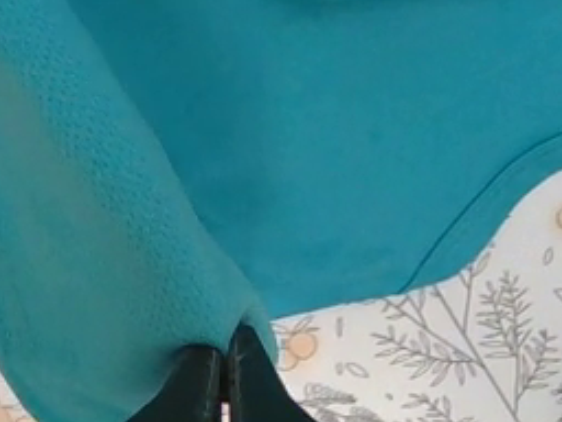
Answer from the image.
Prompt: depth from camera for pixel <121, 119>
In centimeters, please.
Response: 14.8 cm

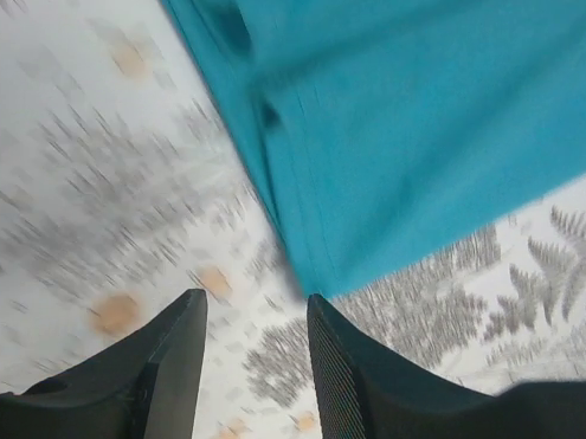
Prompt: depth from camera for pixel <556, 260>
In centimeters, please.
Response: 28.2 cm

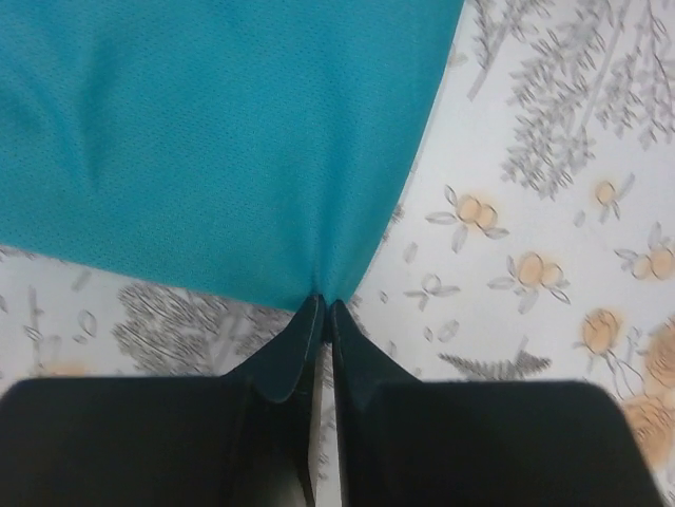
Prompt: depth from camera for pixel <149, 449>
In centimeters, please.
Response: 3.0 cm

